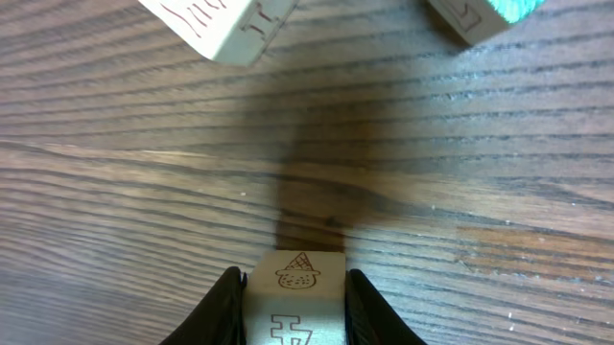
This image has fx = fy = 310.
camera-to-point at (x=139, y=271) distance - 0.146 m
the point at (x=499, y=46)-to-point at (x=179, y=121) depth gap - 0.030 m
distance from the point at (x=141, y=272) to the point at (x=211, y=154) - 0.071 m
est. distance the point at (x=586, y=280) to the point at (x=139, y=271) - 0.178 m
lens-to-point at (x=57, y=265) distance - 0.158 m
